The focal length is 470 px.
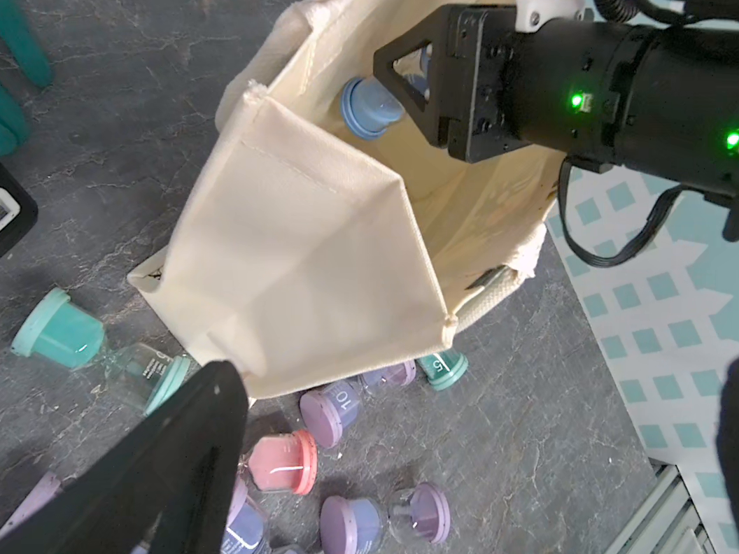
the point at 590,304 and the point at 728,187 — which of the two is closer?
the point at 728,187

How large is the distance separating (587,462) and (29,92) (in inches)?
27.32

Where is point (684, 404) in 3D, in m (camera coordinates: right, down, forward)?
(0.410, 0.153, 0.648)

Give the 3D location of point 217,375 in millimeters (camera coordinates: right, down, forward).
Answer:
(-28, 17, 88)

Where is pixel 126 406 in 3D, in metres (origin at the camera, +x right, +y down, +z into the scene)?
(-0.176, 0.086, 0.343)

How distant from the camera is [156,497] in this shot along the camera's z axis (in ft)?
0.244

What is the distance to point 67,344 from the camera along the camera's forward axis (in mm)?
297

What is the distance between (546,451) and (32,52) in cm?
61.6

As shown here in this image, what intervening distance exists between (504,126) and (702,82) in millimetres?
77

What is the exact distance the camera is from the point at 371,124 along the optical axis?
282 mm

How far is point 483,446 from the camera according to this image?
51.6 centimetres

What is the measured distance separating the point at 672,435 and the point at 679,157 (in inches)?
24.55

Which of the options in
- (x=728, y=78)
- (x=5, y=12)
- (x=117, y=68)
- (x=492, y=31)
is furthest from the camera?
(x=117, y=68)

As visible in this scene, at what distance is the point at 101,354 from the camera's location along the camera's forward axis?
336mm

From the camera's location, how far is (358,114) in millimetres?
279

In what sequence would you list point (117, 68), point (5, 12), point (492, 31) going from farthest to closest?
point (117, 68) > point (5, 12) > point (492, 31)

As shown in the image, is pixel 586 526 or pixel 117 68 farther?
pixel 586 526

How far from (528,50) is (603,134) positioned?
4.8 cm

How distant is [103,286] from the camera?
1.163ft

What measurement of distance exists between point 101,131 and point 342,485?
35.0 centimetres

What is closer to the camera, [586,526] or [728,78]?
[728,78]

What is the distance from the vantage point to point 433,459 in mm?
474

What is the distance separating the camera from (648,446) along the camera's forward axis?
0.697 meters
